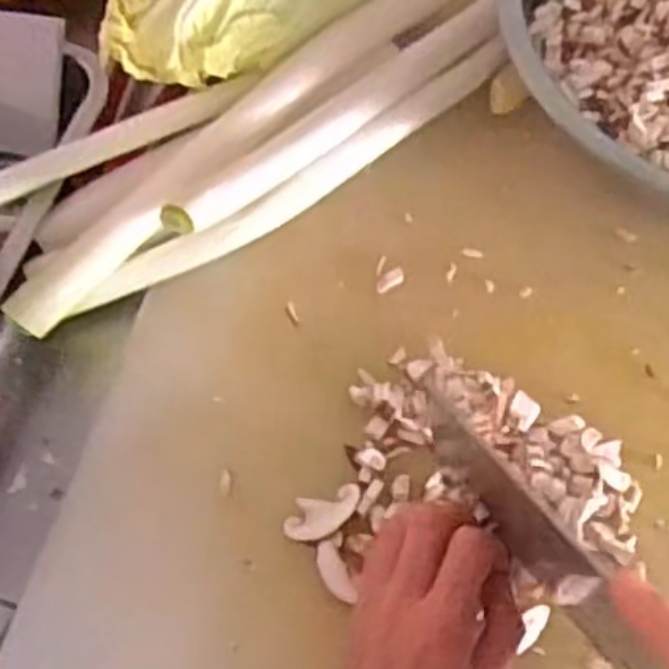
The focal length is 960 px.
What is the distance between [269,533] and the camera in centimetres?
50.8

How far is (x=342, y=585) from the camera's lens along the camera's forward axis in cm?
48.4

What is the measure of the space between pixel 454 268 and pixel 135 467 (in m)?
0.218

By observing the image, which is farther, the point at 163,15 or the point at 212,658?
the point at 163,15

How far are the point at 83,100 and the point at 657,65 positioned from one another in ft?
1.139

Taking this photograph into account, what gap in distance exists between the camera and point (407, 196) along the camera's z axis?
60.3cm

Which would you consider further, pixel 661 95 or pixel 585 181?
pixel 585 181

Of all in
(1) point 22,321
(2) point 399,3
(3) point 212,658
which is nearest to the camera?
(3) point 212,658

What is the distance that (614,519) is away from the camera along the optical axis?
1.612 ft

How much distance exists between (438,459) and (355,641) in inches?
4.35

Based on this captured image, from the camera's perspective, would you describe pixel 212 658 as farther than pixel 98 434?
No

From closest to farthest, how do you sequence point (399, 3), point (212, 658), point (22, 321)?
point (212, 658) → point (22, 321) → point (399, 3)

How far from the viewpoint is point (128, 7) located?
56.9cm

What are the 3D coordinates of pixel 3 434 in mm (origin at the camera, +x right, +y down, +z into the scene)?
(-206, 65, 618)

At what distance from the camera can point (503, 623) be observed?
0.438m

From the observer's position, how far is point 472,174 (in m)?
0.605

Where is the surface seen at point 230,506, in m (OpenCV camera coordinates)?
(-0.056, 0.094, 0.518)

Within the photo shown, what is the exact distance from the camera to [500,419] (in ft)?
1.678

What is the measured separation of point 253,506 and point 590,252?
0.251m

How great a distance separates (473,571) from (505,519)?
71mm

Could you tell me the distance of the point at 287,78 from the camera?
598 millimetres

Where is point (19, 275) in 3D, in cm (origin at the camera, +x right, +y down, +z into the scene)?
(-17.7, -3.1, 56.7)

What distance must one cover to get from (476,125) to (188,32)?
185 millimetres
